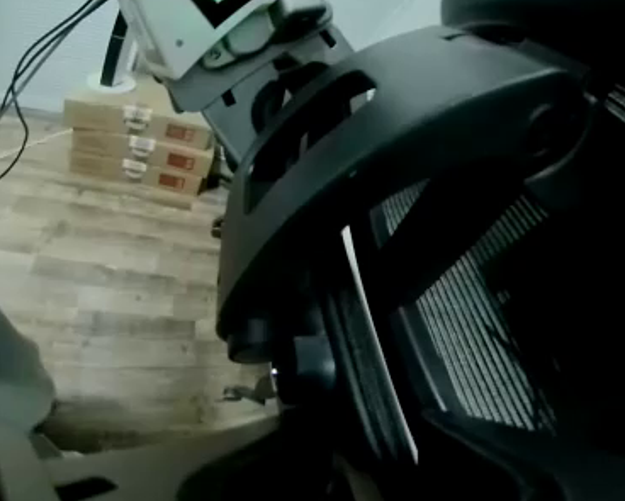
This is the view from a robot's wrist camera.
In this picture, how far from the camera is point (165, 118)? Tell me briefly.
44.0 inches, roughly.
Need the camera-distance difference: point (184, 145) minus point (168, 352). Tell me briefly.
Around 12.8 inches, I think.
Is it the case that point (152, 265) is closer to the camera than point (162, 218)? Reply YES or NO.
YES.
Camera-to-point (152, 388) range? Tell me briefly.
31.6 inches.
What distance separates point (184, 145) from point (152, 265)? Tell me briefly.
Just about 23.5 inches.
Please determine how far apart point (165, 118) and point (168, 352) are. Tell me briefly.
About 40.1 inches, straight-line.
